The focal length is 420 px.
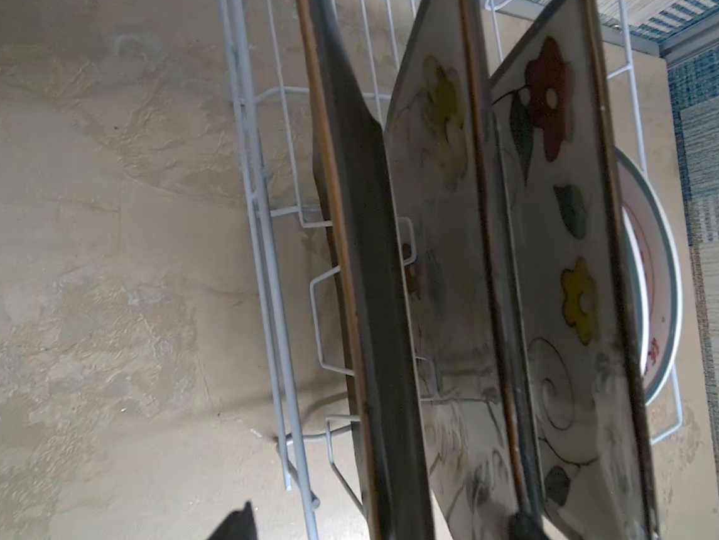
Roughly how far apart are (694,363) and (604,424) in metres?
0.58

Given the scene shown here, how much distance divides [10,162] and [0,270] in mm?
56

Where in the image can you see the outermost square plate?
[389, 388]

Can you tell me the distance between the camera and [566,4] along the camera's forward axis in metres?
0.15

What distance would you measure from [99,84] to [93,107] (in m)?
0.01

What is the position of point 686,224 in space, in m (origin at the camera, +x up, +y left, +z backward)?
(0.066, -0.519, -0.641)

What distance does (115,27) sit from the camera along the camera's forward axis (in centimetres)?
28.0

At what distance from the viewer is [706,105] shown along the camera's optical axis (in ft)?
2.00

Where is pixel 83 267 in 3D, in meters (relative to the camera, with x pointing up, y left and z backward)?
(0.000, 0.158, -0.254)

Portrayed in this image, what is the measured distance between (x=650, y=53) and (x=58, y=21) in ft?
2.35

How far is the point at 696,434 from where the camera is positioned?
0.56 meters

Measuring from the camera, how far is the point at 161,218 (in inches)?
10.92

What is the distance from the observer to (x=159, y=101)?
11.30 inches

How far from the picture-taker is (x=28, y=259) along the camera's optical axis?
0.794 feet

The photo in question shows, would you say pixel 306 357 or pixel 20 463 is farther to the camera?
pixel 306 357

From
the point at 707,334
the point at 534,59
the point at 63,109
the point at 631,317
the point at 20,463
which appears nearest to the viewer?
the point at 631,317

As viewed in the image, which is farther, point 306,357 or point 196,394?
point 306,357

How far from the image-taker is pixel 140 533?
24.8cm
